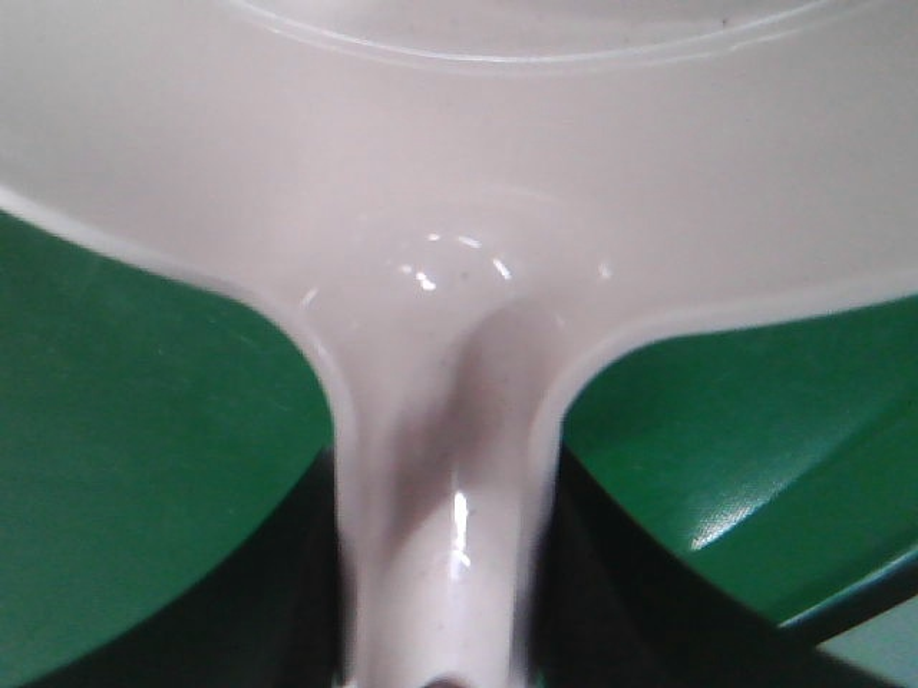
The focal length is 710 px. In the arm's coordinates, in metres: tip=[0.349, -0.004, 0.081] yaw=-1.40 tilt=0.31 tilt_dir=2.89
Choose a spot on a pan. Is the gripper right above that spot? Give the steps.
Pan: pixel (459, 172)
Where the gripper would land: (439, 488)
Error right in the image ≈ -0.001 m
Error up in the image ≈ 0.045 m
Image right, in the arm's axes = (cos(yaw), sin(yaw)) = (cos(-1.40), sin(-1.40)) = (0.170, -0.985)
Image up, in the arm's axes = (-sin(yaw), cos(yaw)) = (0.985, 0.170)
Move = error right × image right + error up × image up = -0.001 × (0.170, -0.985) + 0.045 × (0.985, 0.170) = (0.044, 0.009) m
Goal = tip + move = (0.349, -0.004) + (0.044, 0.009) = (0.393, 0.005) m
Length of the move = √(0.044² + 0.009²) = 0.045 m
Lined up (within 0.02 m)? 0.045 ≥ 0.02, so no
